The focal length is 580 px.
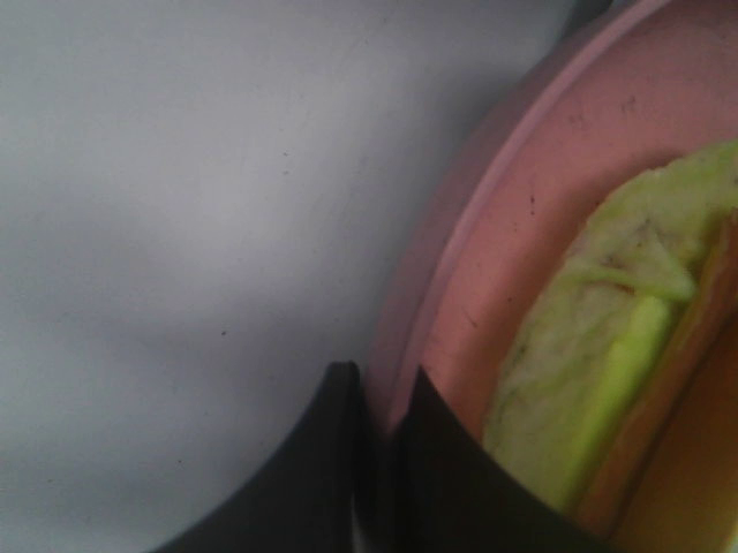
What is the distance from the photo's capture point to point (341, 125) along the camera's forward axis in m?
0.194

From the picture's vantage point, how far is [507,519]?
0.065 meters

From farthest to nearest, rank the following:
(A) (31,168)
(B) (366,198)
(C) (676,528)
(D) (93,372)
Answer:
(B) (366,198)
(D) (93,372)
(A) (31,168)
(C) (676,528)

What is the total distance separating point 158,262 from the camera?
7.14 inches

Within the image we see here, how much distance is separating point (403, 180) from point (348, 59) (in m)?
0.047

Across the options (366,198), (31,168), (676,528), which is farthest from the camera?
(366,198)

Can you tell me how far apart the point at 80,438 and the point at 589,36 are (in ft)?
0.603

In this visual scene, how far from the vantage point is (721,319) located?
0.120 metres

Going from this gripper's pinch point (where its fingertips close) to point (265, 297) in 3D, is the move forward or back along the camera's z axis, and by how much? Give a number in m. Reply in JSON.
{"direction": "forward", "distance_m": 0.081}

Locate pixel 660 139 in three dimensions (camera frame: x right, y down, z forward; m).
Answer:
(0.067, -0.026, 0.134)

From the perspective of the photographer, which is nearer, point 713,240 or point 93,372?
point 713,240

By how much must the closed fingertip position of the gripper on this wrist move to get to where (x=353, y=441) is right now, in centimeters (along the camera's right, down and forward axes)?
(-0.3, -0.1, -2.7)

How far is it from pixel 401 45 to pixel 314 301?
95 mm

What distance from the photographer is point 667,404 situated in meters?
0.118

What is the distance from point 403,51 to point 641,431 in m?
0.138

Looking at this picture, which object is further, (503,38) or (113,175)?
(503,38)

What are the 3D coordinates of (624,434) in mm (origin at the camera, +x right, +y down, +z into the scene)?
(52, 37, 118)

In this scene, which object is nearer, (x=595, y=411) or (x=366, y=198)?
(x=595, y=411)

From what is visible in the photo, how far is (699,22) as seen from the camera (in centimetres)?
12.3

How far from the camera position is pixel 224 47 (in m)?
0.171

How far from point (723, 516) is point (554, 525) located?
63 mm

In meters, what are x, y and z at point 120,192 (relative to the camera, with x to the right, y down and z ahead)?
(-0.073, -0.018, 0.170)

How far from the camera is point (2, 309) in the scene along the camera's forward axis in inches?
6.50

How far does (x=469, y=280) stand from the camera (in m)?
0.121

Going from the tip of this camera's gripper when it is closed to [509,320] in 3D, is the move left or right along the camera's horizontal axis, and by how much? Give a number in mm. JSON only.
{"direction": "right", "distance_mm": 31}

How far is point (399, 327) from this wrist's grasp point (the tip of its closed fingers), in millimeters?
30

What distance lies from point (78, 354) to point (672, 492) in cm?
16.2
